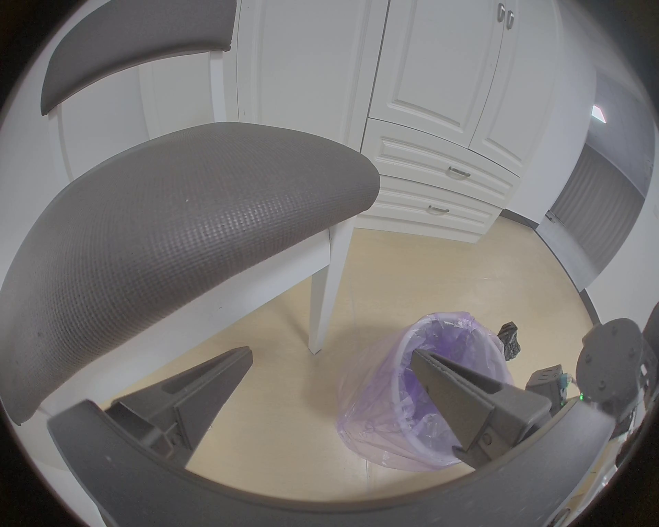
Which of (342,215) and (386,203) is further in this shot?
(386,203)

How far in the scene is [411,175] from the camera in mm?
583

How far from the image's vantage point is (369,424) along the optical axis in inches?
7.97

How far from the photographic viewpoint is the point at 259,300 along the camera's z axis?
0.400 ft

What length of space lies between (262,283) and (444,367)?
0.370ft

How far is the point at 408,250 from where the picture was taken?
28.95 inches

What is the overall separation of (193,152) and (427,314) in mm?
659

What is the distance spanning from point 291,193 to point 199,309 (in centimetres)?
8.1

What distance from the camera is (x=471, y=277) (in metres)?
0.68

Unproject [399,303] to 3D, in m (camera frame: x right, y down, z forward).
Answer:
(0.229, 0.127, 0.552)

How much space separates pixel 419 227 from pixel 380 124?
1.642 feet

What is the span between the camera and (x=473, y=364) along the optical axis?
0.791 ft

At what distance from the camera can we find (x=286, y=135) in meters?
0.14

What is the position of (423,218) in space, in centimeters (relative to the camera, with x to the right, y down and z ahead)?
(42.9, -20.9, 73.7)

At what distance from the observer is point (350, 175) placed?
9.3 centimetres

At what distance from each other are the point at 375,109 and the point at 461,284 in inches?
28.39

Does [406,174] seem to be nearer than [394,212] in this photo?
Yes

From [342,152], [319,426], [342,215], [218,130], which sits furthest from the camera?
[319,426]

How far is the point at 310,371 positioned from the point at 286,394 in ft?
0.26

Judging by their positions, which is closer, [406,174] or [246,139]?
[246,139]

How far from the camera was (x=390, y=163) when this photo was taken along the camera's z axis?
0.55m

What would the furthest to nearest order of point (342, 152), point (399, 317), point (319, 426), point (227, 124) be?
point (399, 317) > point (319, 426) > point (227, 124) > point (342, 152)

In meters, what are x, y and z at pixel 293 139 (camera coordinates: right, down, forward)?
(-0.030, -0.104, 0.128)
